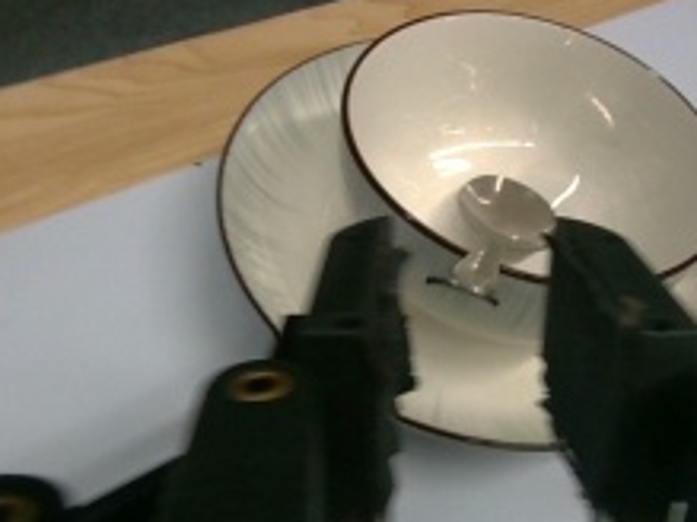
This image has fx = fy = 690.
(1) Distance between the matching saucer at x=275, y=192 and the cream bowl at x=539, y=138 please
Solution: 0.093 meters.
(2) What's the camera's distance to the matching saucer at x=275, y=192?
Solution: 0.240 meters.
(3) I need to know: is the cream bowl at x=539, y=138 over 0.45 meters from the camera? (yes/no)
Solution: No.
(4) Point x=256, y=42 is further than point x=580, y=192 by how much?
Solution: 0.125 meters.
